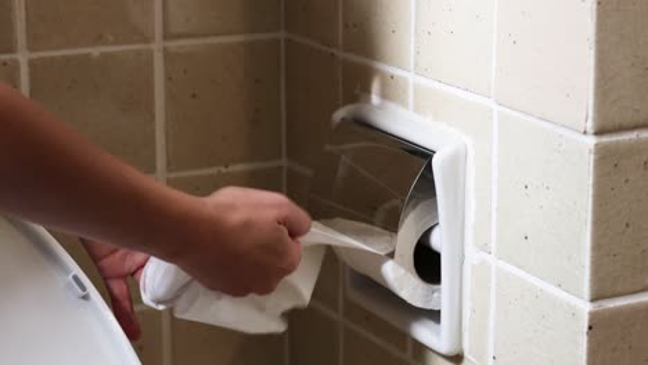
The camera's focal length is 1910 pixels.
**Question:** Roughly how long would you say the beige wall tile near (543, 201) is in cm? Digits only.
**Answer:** 10

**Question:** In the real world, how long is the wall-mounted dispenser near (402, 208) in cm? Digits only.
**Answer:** 16

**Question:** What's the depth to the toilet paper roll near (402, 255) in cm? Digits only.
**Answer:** 121

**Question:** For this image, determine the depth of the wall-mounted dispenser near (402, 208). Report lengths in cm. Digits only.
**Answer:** 121

